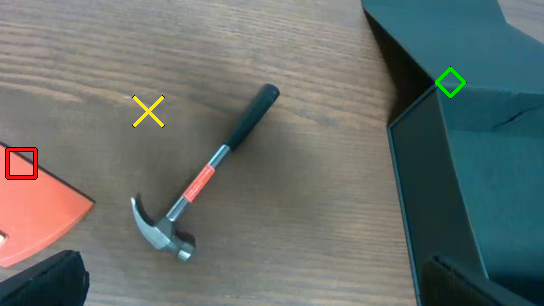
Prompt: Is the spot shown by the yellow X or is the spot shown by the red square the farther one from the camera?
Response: The spot shown by the yellow X.

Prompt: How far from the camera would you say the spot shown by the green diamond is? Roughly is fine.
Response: 29 centimeters.

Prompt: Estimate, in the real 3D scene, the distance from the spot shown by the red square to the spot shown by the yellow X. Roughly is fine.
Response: 11 centimeters.

